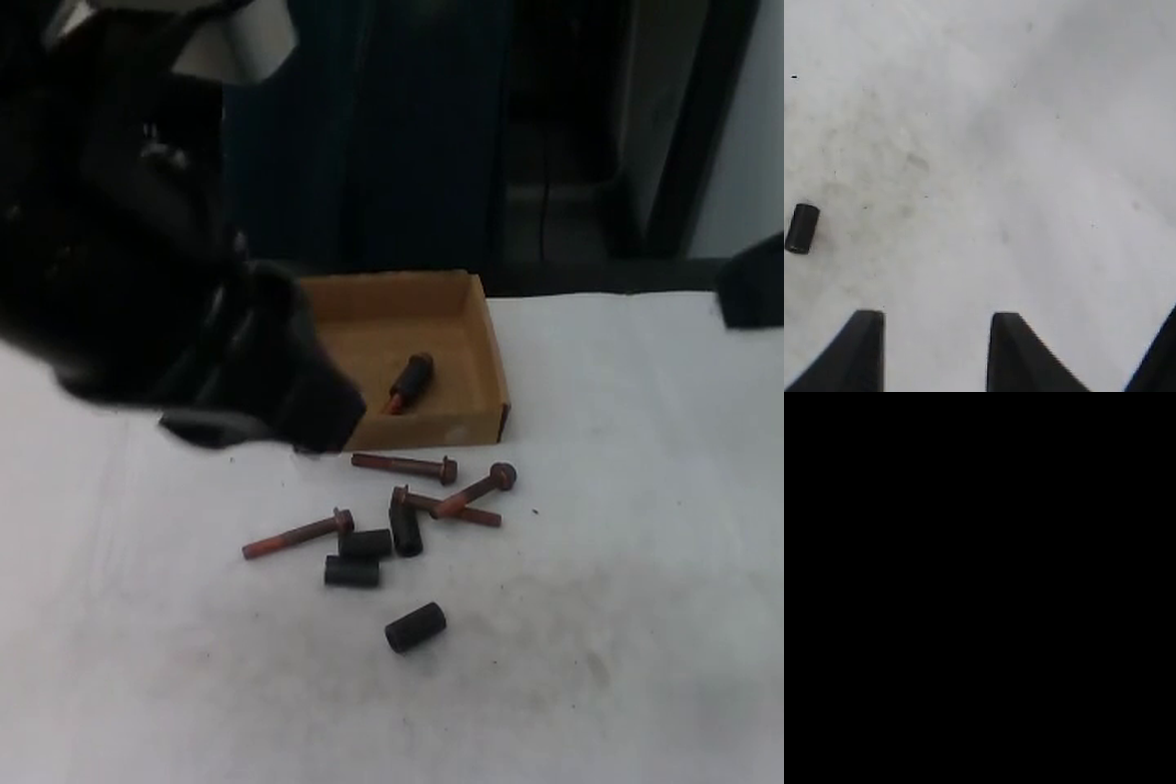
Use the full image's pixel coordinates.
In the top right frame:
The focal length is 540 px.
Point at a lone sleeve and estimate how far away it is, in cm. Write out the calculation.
Position in the image: (800, 229)
Edges: (795, 252), (809, 205)
Size in the image = √((809 − 795)² + (252 − 205)²) = 49 px
Physical size ≈ 3.5 cm
Depth = focal length × physical size / size in the image = 540 × 3.5 / 49 = 38.6 cm
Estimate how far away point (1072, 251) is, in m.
0.446
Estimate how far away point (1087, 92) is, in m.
0.496
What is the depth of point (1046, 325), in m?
0.421
